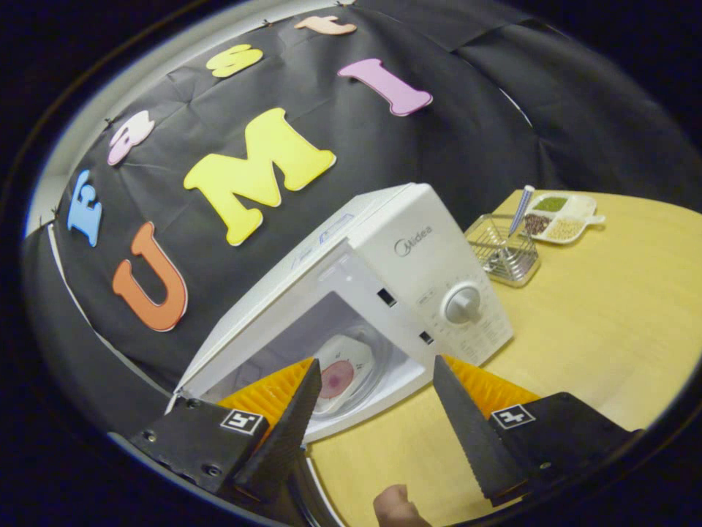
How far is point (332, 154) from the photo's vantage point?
521 millimetres

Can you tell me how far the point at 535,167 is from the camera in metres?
0.59

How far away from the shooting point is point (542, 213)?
0.35 metres

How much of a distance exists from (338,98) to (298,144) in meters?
0.19

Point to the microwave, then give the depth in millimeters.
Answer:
(408,285), 184 millimeters

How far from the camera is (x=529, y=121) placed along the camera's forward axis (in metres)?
0.53

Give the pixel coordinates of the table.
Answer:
(613, 315)

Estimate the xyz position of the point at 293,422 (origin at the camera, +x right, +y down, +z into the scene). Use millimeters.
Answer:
(-27, 80, 79)

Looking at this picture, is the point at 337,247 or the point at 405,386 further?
the point at 405,386

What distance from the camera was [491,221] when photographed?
34.4 centimetres

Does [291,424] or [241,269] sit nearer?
[291,424]

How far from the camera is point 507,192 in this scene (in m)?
0.60

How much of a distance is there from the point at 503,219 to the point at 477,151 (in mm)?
401

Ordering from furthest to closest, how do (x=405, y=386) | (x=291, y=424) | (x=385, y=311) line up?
(x=405, y=386)
(x=385, y=311)
(x=291, y=424)

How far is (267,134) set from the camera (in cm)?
49.1

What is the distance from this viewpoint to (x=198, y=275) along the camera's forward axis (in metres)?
0.53

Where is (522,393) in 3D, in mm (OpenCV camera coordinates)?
(80, 70, 71)

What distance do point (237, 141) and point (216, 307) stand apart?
1.638 ft

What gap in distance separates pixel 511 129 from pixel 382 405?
0.96 m
